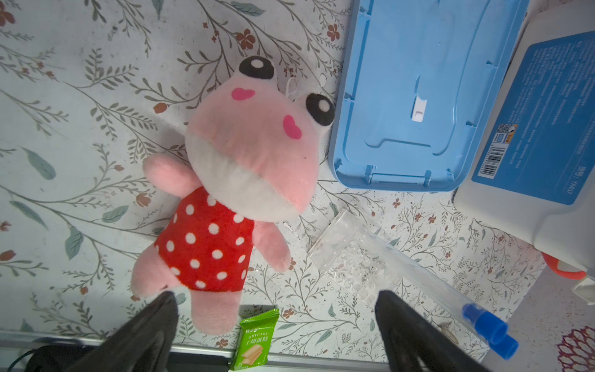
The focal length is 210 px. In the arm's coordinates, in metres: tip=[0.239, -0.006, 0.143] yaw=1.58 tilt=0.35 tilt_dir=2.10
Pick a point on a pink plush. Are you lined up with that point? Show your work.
Pink plush: pixel (253, 135)
Going straight down, the gripper lands at: (247, 224)
Offset right in the picture ~ 0.003 m
Offset up in the picture ~ 0.066 m
Picture right, in the arm's axes = (cos(yaw), sin(yaw)) = (cos(1.58), sin(1.58)) = (-0.009, 1.000)
Picture up, in the arm's axes = (-sin(yaw), cos(yaw)) = (-1.000, -0.009)
Move = offset right * picture right + offset up * picture up = 0.003 * (-0.009, 1.000) + 0.066 * (-1.000, -0.009) = (-0.066, 0.002) m
Goal = tip + move = (0.239, -0.006) + (-0.066, 0.002) = (0.173, -0.004) m
Distance to move = sqrt((-0.066)**2 + 0.002**2) = 0.066 m
Lined up (within 0.02 m)? 0.066 >= 0.02, so no
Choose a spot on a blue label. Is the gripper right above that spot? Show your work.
Blue label: pixel (519, 168)
Going straight down, the gripper lands at: (247, 224)
Offset right in the picture ~ 0.353 m
Offset up in the picture ~ 0.019 m
Picture right, in the arm's axes = (cos(yaw), sin(yaw)) = (cos(1.58), sin(1.58)) = (-0.009, 1.000)
Picture up, in the arm's axes = (-sin(yaw), cos(yaw)) = (-1.000, -0.009)
Move = offset right * picture right + offset up * picture up = 0.353 * (-0.009, 1.000) + 0.019 * (-1.000, -0.009) = (-0.022, 0.353) m
Goal = tip + move = (0.239, -0.006) + (-0.022, 0.353) = (0.217, 0.347) m
Distance to move = sqrt((-0.022)**2 + 0.353**2) = 0.354 m
Lined up (within 0.02 m)? 0.354 >= 0.02, so no
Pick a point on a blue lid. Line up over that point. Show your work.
Blue lid: pixel (428, 52)
Going straight down, the gripper lands at: (247, 224)
Offset right in the picture ~ 0.232 m
Offset up in the picture ~ 0.146 m
Picture right, in the arm's axes = (cos(yaw), sin(yaw)) = (cos(1.58), sin(1.58)) = (-0.009, 1.000)
Picture up, in the arm's axes = (-sin(yaw), cos(yaw)) = (-1.000, -0.009)
Move = offset right * picture right + offset up * picture up = 0.232 * (-0.009, 1.000) + 0.146 * (-1.000, -0.009) = (-0.148, 0.231) m
Goal = tip + move = (0.239, -0.006) + (-0.148, 0.231) = (0.091, 0.225) m
Distance to move = sqrt((-0.148)**2 + 0.231**2) = 0.274 m
Already lined up (within 0.02 m)? 0.274 >= 0.02, so no
